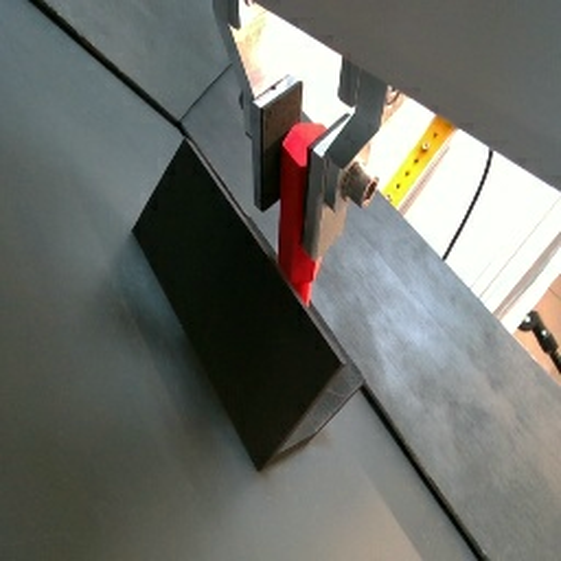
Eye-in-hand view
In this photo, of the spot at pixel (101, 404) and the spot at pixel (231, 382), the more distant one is the spot at pixel (231, 382).
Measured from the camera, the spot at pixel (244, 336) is 0.149 m away.
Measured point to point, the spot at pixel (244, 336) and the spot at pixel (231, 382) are 0.016 m apart.
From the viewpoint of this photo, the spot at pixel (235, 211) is 0.158 m away.
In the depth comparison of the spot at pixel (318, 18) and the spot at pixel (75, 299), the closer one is the spot at pixel (318, 18).
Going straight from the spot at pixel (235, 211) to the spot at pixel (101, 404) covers 0.084 m.
